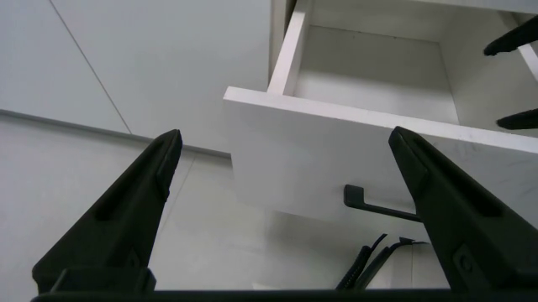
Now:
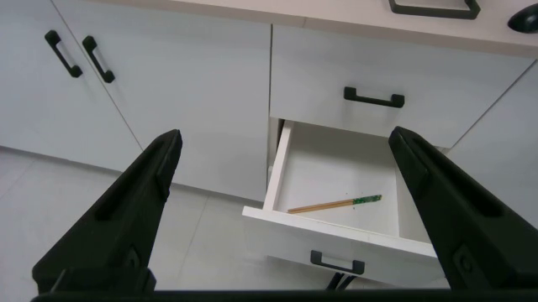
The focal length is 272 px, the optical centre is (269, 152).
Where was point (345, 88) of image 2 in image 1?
out of view
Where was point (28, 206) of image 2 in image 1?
out of view
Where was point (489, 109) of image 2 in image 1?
out of view
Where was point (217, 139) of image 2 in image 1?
[197, 50]
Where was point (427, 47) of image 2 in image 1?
out of view
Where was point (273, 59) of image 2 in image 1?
out of view
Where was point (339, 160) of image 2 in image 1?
[370, 83]
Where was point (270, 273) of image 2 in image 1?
[274, 252]
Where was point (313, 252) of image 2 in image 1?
[348, 188]
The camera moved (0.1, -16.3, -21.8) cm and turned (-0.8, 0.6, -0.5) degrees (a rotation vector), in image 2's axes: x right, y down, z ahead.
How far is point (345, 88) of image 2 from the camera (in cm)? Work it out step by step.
Same point in image 1: out of view, so can't triangulate
Depth by eye ≈ 48.1 cm
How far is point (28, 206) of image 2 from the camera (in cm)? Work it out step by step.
Same point in image 1: out of view, so can't triangulate
Depth by eye ≈ 100.9 cm
